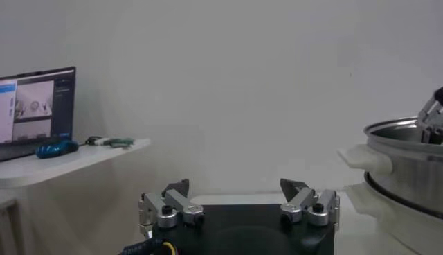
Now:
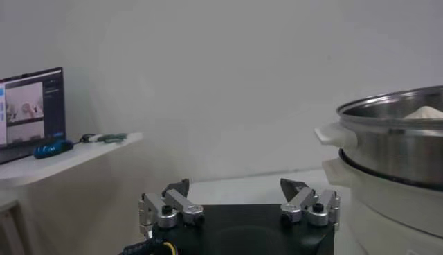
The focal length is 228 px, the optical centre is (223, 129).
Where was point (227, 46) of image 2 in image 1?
[243, 57]
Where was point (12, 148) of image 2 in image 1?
[16, 145]
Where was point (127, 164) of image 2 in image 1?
[130, 170]
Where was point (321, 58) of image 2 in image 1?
[340, 75]
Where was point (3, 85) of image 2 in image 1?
[15, 81]
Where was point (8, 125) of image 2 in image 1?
[15, 122]
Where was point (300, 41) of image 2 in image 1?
[320, 56]
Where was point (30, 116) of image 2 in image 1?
[38, 114]
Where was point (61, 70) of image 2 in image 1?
[74, 70]
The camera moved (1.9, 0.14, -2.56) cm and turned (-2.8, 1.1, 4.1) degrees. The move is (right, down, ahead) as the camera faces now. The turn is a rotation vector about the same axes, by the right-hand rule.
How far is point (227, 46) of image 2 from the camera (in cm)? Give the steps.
Match in image 1: (243, 57)
Lens distortion: small
Corrected for the turn = (243, 57) rotated by (2.8, -1.1, -4.1) degrees = (233, 44)
Parallax in x = 233 - 227 = 6 px, too small to triangulate
Estimated depth ~ 67.6 cm
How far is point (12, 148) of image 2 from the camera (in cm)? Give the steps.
Match in image 1: (16, 145)
Lens distortion: small
Corrected for the turn = (16, 145) rotated by (2.8, -1.1, -4.1) degrees = (10, 149)
Parallax in x = 10 - 12 = -2 px, too small to triangulate
Estimated depth ~ 69.8 cm
